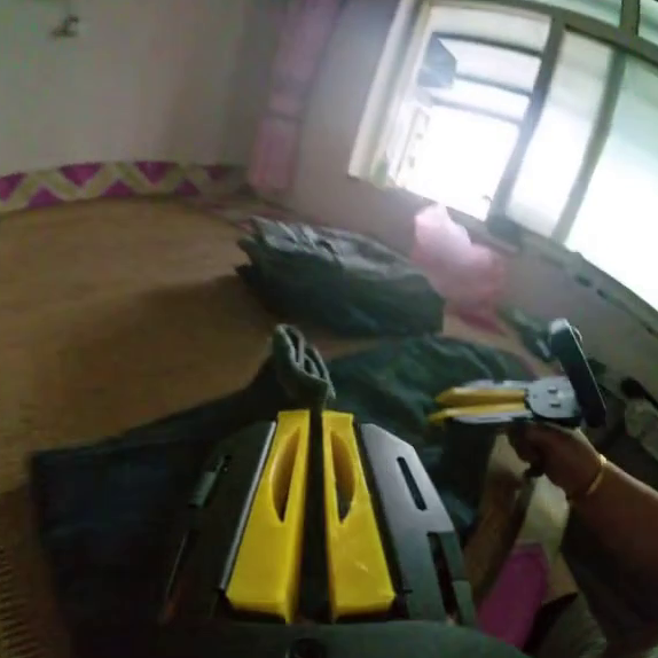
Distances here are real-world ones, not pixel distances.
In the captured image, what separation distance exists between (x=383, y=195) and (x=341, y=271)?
1.105 m

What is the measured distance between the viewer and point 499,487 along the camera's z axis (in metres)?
0.338

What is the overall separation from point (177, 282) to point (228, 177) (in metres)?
1.509

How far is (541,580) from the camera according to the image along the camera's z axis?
0.235 m

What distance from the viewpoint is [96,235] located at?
2.671 feet

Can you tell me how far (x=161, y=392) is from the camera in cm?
34.3

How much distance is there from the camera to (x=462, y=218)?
1.245 metres

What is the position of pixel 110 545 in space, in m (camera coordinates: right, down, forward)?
(-0.171, 0.155, 0.174)

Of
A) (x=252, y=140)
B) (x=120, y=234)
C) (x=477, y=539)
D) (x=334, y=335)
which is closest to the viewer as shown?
(x=477, y=539)

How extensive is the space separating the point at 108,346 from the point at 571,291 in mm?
1382

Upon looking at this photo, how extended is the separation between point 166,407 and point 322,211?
61.78 inches

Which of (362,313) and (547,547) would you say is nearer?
(547,547)

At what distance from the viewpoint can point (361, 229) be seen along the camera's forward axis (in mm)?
1584

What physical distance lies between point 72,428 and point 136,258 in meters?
0.548

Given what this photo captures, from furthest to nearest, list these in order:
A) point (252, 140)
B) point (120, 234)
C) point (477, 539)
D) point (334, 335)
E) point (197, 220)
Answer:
point (252, 140), point (197, 220), point (120, 234), point (334, 335), point (477, 539)

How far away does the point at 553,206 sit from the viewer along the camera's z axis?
1151mm

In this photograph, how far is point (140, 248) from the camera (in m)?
0.766

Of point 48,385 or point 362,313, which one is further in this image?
point 362,313

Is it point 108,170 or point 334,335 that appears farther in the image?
point 108,170

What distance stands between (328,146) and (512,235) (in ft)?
3.385

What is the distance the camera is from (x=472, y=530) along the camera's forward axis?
0.276 m

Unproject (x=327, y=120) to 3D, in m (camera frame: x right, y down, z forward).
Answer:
(-0.003, -1.129, 1.595)

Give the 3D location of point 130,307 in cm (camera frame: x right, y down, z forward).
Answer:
(-33.5, -5.1, 49.5)
